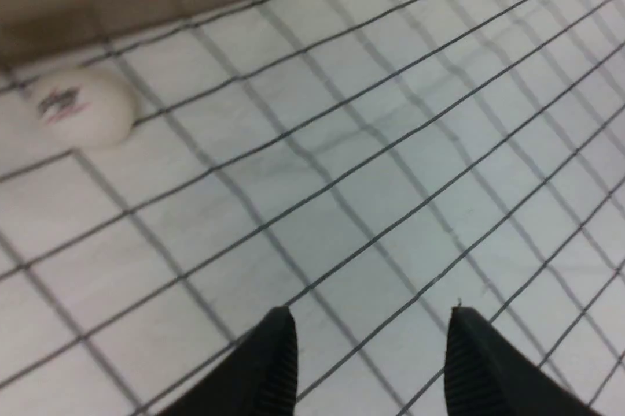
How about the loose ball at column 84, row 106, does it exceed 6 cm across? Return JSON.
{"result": false}
